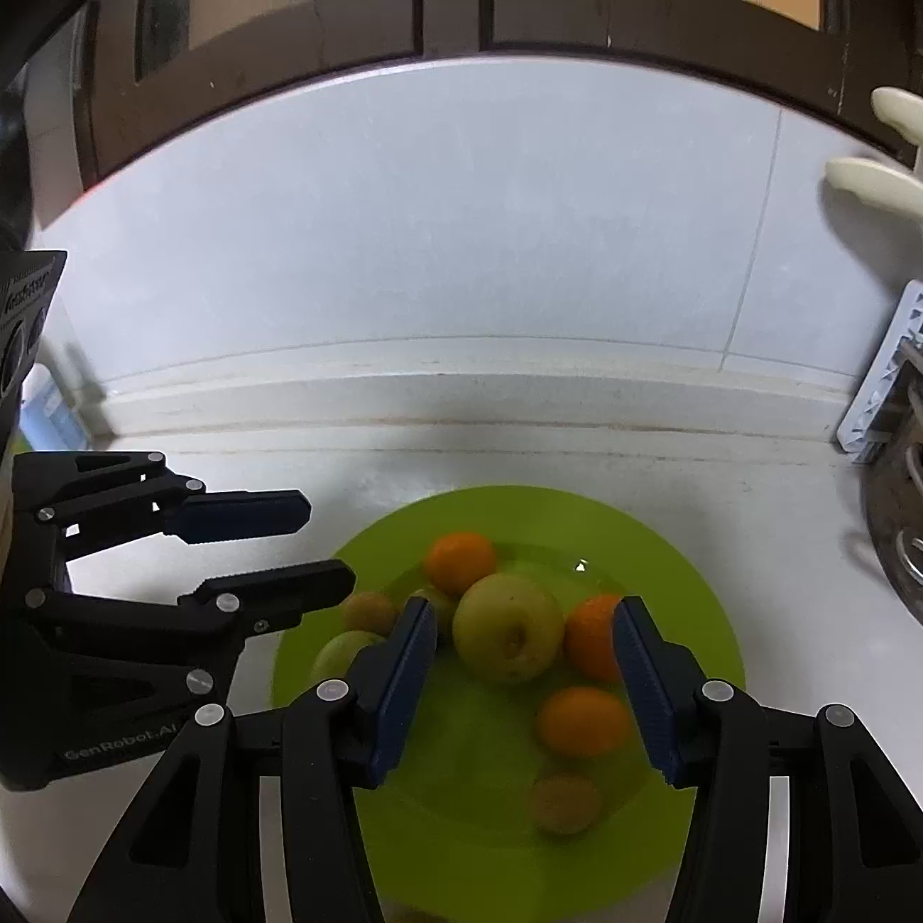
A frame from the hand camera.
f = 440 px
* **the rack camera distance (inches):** 9.2
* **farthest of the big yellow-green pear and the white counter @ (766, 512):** white counter
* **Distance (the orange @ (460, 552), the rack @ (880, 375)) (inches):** 12.3
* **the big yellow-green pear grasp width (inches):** 1.8
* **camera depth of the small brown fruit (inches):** 5.3
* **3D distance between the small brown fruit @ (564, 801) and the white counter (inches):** 8.8
